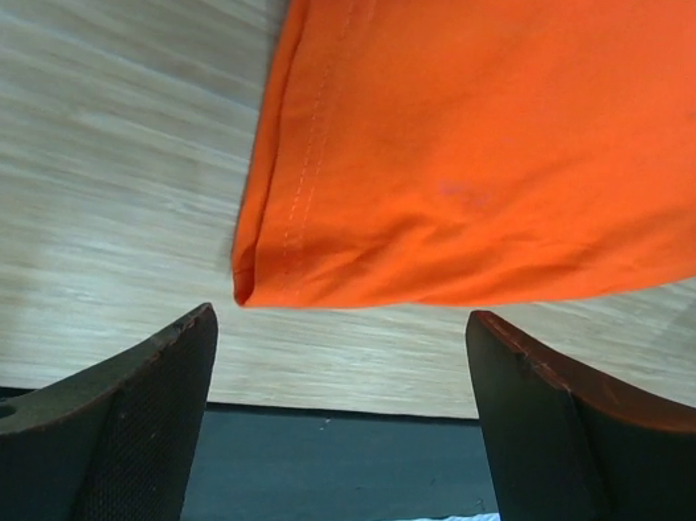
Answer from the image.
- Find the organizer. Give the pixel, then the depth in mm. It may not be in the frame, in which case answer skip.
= skip
- Give a pixel on the stitched orange hem, and its distance along the optical axis in mm. It may not be in the frame, in which case answer skip.
= (283, 188), 182 mm
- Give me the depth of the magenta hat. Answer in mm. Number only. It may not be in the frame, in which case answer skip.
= skip
- Find the distance between the point at (20, 164) and the camera. Answer in mm. Number only.
= 153
- Let me check the distance from the point at (181, 187) to the point at (35, 357). Answer in mm. Number only.
= 91
